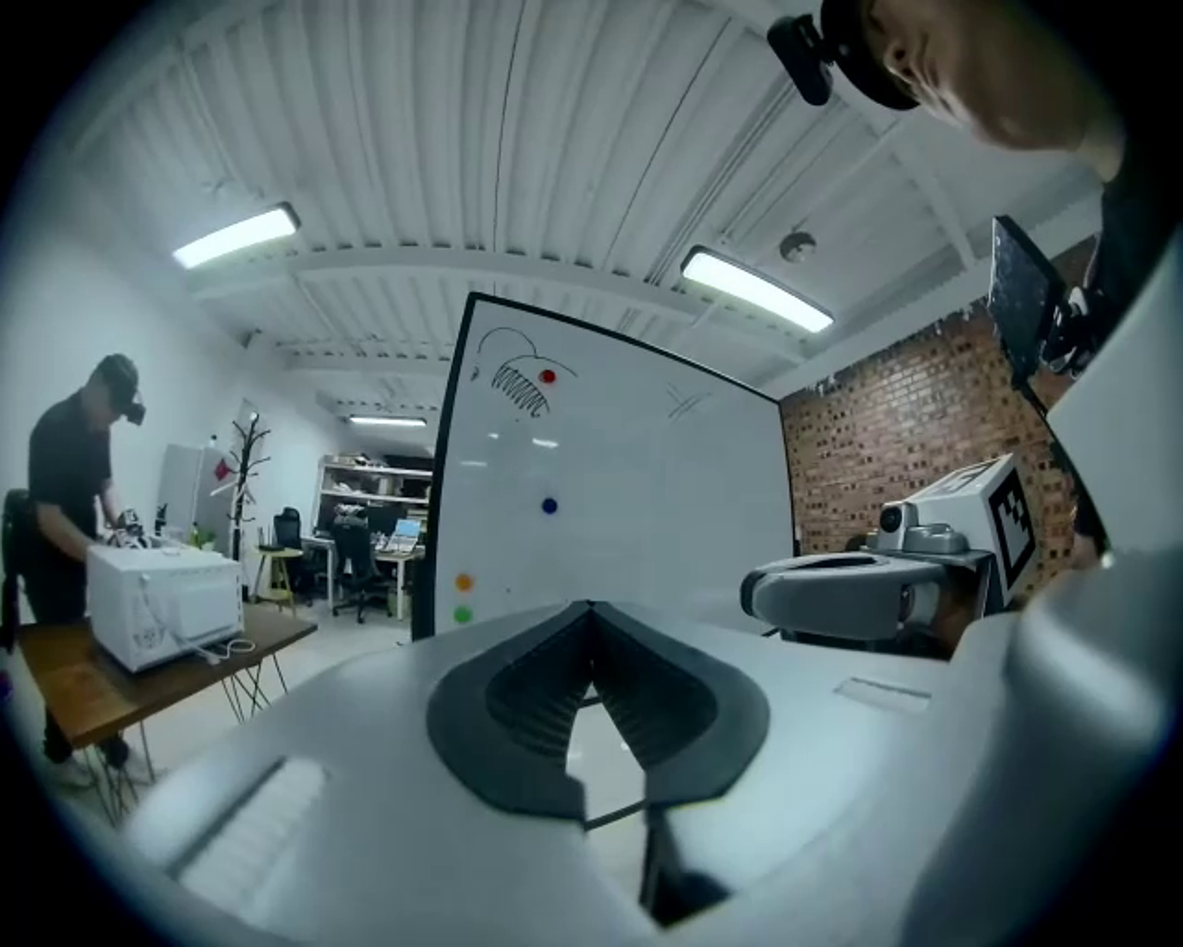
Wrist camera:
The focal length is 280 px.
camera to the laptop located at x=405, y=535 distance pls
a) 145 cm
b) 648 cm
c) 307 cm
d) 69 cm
c)
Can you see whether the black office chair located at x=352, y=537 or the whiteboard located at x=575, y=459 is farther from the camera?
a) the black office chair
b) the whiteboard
a)
